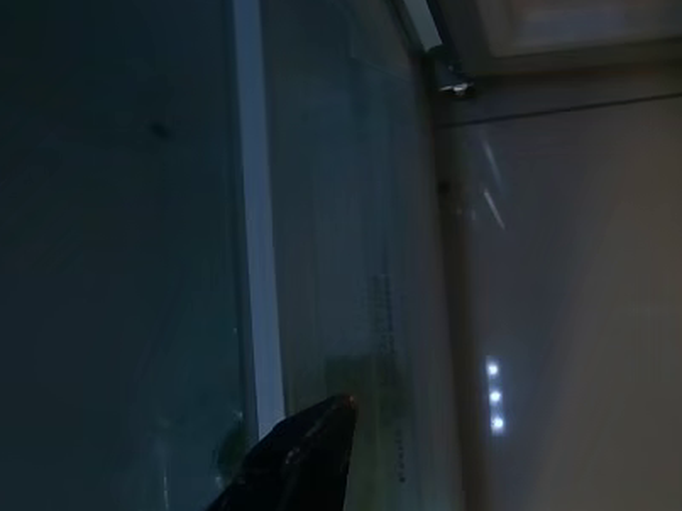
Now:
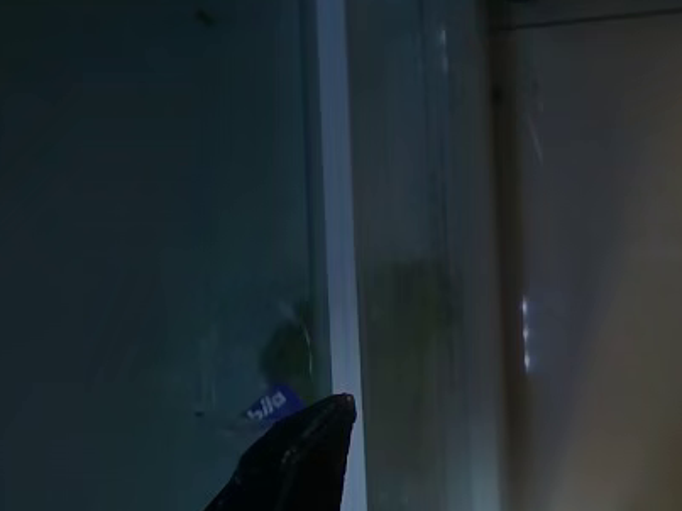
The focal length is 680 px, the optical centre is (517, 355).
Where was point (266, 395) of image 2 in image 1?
hidden
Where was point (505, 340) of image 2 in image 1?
[460, 430]
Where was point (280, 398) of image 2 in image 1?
hidden
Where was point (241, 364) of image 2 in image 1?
[196, 466]
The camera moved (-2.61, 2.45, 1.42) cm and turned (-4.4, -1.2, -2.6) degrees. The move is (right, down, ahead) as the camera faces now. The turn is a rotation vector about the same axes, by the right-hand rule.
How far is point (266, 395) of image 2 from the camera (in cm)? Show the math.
In image 1: hidden, so can't triangulate
Depth ~ 45.6 cm
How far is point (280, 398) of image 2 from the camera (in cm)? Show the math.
In image 1: hidden, so can't triangulate
Depth ~ 45.7 cm
